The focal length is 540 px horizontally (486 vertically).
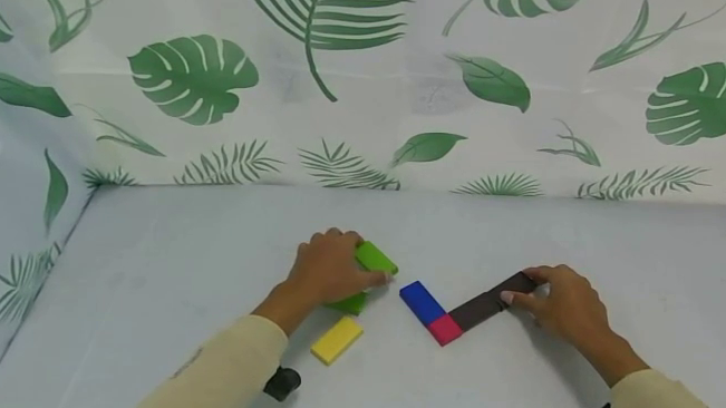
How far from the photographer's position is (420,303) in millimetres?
665

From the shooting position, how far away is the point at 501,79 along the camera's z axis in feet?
1.915

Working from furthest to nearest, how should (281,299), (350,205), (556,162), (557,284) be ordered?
(350,205)
(556,162)
(557,284)
(281,299)

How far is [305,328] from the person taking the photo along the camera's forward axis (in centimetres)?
64.5

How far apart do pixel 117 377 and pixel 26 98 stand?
353mm

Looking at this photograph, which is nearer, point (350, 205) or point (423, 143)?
point (423, 143)

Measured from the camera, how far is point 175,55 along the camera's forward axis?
0.595 meters

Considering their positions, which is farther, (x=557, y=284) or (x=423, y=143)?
(x=423, y=143)

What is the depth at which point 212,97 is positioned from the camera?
2.175 feet

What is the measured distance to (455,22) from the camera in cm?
53.1

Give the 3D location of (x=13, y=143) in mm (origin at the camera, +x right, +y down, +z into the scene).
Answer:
(-371, -71, 582)

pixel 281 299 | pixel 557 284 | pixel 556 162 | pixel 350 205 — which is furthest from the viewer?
pixel 350 205

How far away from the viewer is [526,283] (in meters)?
0.676

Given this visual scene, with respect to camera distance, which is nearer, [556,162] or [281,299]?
[281,299]

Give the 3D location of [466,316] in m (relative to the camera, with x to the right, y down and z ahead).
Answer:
(0.127, 0.152, 0.656)

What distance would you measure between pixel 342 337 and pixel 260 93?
0.343 meters

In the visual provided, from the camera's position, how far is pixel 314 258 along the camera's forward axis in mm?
604

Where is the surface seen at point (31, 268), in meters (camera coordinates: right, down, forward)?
(-0.396, 0.086, 0.658)

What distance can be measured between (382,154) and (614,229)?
1.138 feet

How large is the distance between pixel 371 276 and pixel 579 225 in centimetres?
32.8

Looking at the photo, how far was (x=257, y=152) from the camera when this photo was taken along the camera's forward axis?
0.766 metres

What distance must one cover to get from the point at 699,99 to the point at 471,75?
0.247m

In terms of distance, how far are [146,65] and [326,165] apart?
0.269m
